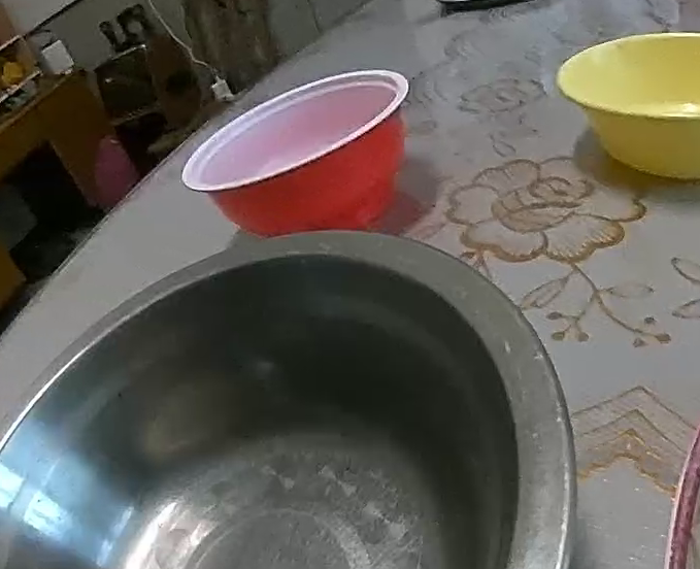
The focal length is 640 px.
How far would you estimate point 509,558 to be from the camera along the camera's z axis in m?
0.087

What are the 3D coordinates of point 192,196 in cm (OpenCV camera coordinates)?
(-10.9, -6.4, 42.9)

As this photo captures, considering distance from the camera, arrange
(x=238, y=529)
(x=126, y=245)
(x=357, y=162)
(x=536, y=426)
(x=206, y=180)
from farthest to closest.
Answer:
(x=126, y=245) → (x=206, y=180) → (x=357, y=162) → (x=238, y=529) → (x=536, y=426)

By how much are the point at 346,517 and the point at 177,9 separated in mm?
2575

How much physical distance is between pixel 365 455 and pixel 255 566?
4.5 centimetres

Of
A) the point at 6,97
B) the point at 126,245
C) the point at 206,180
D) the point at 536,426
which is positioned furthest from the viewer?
the point at 6,97

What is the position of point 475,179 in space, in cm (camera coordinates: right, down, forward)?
(6.0, -5.3, 30.6)

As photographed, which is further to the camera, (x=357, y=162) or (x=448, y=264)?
(x=357, y=162)

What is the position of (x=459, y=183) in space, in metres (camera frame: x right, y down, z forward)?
(0.052, -0.051, 0.308)

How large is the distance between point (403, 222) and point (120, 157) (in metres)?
2.634

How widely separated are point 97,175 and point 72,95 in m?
0.423

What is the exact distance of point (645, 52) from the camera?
29.5 centimetres

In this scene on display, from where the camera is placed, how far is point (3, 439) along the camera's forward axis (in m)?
0.172

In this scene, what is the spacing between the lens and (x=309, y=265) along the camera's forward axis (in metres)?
0.173

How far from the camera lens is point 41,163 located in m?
2.739

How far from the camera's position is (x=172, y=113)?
2.426 m

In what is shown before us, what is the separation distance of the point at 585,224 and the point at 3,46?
10.777ft

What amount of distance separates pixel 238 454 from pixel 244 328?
40 mm

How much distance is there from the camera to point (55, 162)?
272.4 centimetres

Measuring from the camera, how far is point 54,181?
2813 millimetres

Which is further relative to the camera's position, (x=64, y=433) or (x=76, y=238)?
(x=76, y=238)

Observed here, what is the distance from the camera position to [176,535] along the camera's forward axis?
0.180 m

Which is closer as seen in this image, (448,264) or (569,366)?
(448,264)
